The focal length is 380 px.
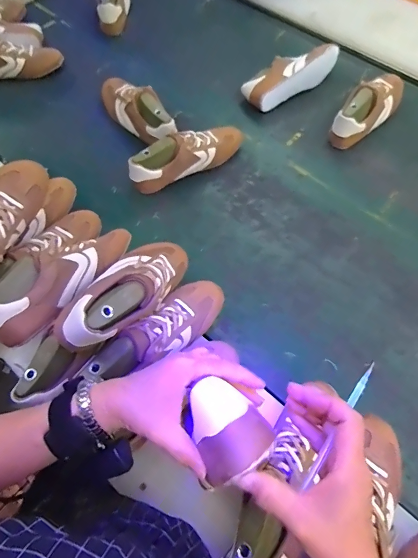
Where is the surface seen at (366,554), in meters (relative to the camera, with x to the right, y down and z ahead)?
(0.117, 0.205, 0.284)

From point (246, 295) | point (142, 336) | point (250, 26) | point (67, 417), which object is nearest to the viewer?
point (67, 417)

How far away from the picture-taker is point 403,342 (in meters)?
0.687

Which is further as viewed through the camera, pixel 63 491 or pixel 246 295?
pixel 246 295

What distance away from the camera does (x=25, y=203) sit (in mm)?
598

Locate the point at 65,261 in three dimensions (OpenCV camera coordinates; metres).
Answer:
(-0.217, -0.026, 0.578)

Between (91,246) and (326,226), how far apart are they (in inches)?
17.97

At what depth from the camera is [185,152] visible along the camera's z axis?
2.549ft

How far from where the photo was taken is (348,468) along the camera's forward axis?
289 millimetres

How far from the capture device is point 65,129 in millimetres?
955

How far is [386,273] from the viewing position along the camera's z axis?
2.384ft

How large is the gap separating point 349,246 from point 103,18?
91.0 centimetres

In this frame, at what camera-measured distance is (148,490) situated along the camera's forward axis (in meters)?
0.531

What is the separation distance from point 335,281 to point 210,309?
0.283 meters

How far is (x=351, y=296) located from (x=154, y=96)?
0.601 metres

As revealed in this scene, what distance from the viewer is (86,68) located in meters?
1.044

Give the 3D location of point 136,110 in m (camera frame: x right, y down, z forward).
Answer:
(-0.161, -0.376, 0.849)

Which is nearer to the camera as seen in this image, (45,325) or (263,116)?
(45,325)

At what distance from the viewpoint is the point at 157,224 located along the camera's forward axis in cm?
79.1

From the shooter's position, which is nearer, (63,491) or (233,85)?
(63,491)

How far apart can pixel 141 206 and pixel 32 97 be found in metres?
0.491

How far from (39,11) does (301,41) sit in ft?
2.558

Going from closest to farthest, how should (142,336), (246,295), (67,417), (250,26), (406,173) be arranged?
(67,417) → (142,336) → (246,295) → (406,173) → (250,26)
